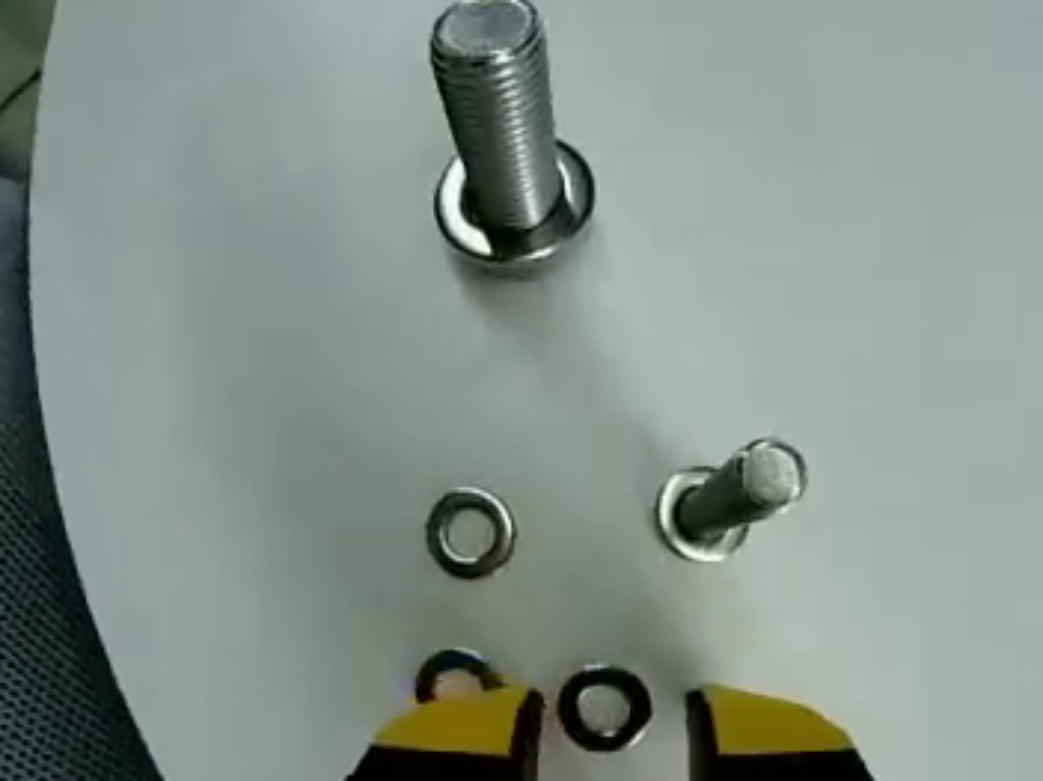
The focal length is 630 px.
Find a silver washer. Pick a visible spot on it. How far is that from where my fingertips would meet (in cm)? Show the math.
Where the fingertips would meet: at (633, 674), depth: about 12.8 cm
Silver washer: at (470, 533), depth: about 13.4 cm
Forward = object depth - fingertip depth = 13.4 - 12.8 = 0.6 cm
Right of the fingertips: about -3.5 cm
Down from the fingertips: about -3.0 cm
Total distance = sqrt(forward^2 + right^2 + down^2) = sqrt(0.6^2 + (-3.5)^2 + (-3.0)^2) = 4.6 cm
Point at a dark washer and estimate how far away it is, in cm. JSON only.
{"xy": [604, 708], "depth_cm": 12.4}
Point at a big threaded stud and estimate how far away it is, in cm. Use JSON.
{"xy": [500, 120], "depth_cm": 10.1}
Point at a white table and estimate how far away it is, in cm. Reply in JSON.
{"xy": [1014, 152], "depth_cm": 15.9}
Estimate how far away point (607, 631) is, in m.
0.128
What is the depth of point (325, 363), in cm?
14.4
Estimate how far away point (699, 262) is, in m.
0.149
